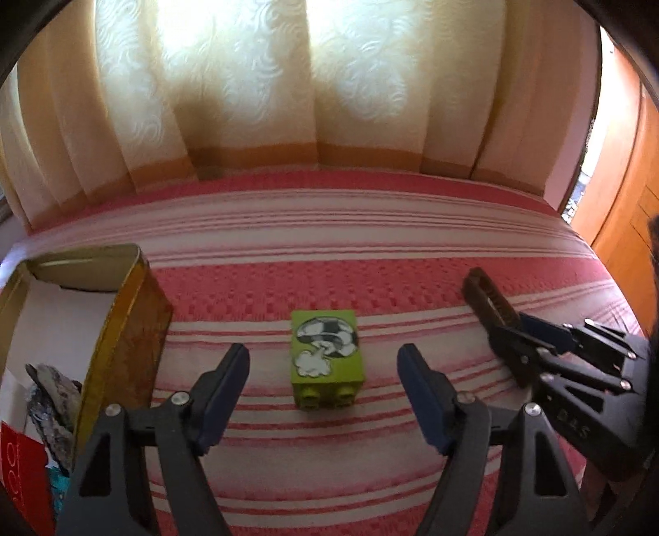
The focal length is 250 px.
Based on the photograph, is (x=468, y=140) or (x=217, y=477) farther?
(x=468, y=140)

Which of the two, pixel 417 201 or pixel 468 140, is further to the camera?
pixel 468 140

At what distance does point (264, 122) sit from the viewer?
241 mm

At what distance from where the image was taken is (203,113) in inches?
8.90

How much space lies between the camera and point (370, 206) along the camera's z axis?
249 millimetres

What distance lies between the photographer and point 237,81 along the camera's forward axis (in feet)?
0.64

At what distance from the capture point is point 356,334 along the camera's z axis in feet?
0.37

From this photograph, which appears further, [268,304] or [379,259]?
[379,259]

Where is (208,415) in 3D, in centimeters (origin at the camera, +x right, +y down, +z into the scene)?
(-3.5, 4.1, 6.4)

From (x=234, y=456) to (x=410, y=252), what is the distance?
0.635 feet

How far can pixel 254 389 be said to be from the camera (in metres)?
0.12

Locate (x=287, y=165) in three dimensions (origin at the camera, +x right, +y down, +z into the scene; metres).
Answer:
(-0.044, -0.147, 0.292)

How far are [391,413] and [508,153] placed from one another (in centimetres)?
44.0

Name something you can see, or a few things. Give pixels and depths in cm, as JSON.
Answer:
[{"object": "striped bedspread", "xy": [371, 256], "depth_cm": 19.7}, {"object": "gold tin", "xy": [124, 313], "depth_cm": 9.5}, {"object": "green block", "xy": [326, 359], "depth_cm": 10.4}]

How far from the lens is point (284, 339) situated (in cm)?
14.4

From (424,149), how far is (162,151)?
1.148 ft

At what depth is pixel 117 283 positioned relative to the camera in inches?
5.52

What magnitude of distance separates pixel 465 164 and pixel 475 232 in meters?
0.17
